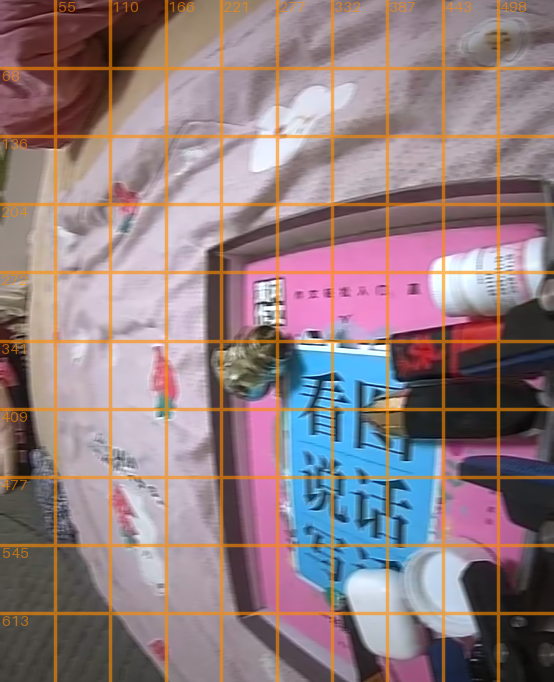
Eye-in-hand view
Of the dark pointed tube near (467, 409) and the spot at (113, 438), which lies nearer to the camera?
The dark pointed tube near (467, 409)
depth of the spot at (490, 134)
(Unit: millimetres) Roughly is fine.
158 mm
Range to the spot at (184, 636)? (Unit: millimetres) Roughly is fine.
456 mm
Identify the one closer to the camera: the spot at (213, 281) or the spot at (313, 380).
The spot at (313, 380)
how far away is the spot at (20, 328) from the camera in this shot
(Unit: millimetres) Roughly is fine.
1896 mm
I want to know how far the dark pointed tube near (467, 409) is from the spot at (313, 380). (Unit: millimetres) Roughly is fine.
114 mm
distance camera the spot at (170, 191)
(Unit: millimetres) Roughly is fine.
404 mm
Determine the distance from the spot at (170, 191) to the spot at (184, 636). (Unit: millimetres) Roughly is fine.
545 mm
